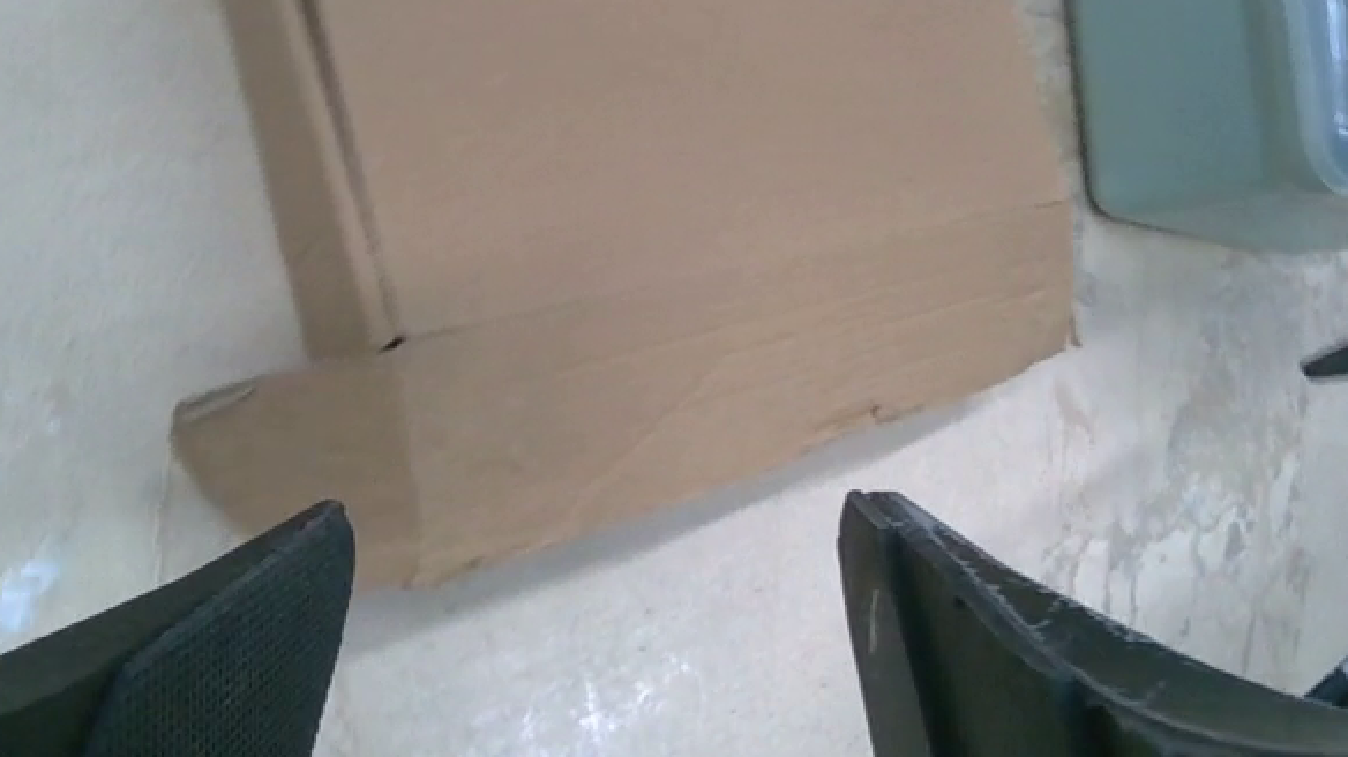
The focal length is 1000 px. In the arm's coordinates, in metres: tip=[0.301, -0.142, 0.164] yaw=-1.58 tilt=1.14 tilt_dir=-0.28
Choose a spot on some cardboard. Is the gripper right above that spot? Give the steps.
Cardboard: at (658, 158)
Going straight down, the gripper lands at: (417, 528)
Error right in the image: about 0.056 m
Error up in the image: about 0.100 m
Image right, in the arm's axes = (cos(yaw), sin(yaw)) = (cos(-1.58), sin(-1.58)) = (-0.009, -1.000)
Image up, in the arm's axes = (-sin(yaw), cos(yaw)) = (1.000, -0.009)
Move = error right * image right + error up * image up = 0.056 * (-0.009, -1.000) + 0.100 * (1.000, -0.009) = (0.099, -0.057) m
Goal = tip + move = (0.301, -0.142) + (0.099, -0.057) = (0.400, -0.199) m
Length of the move = sqrt(0.099^2 + (-0.057)^2) = 0.114 m
Lined up (within 0.02 m)? 0.114 >= 0.02, so no
